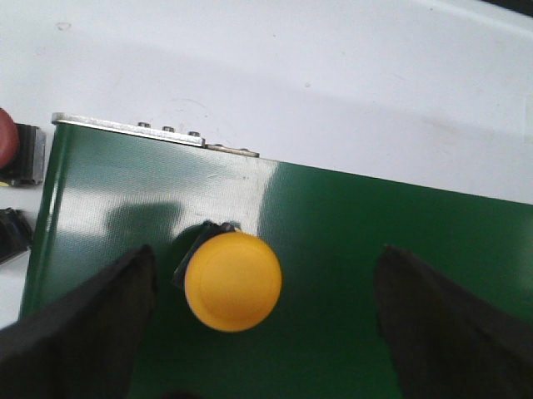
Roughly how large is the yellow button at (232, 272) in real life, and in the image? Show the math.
Actual size ≈ 3.9 cm
Opposite edges: (232, 232), (232, 331)
Size in the image = 331 - 232 = 99 px
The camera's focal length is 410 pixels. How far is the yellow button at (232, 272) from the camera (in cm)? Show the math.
Distance from the camera = focal length · actual size / size in the image = 410 · 3.9 / 99 = 16.2 cm
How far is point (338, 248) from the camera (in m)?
0.247
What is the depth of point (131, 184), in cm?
21.9
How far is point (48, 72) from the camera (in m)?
0.274
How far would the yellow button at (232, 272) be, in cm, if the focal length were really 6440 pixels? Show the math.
Distance from the camera = focal length · actual size / size in the image = 6440 · 3.9 / 99 = 253.7 cm
